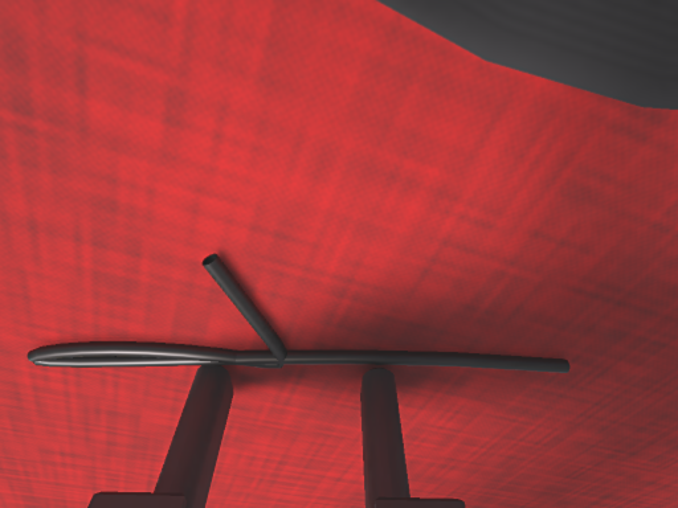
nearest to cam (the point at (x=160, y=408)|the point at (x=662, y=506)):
the point at (x=160, y=408)
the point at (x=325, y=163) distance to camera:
8.1 cm
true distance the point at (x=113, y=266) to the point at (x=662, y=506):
26.9 cm
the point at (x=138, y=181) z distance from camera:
8.3 cm
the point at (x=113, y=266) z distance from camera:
9.7 cm
